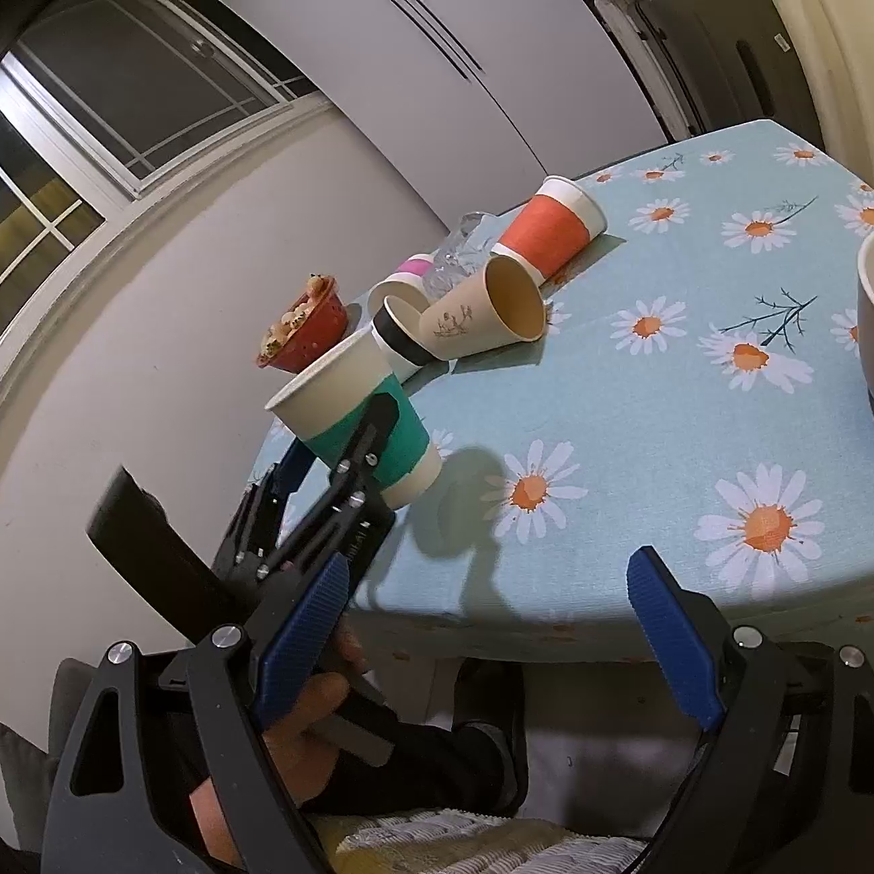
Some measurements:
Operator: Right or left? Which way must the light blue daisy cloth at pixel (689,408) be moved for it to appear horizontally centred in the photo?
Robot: Left.
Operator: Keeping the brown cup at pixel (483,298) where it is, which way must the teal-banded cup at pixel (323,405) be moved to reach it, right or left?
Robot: Right.
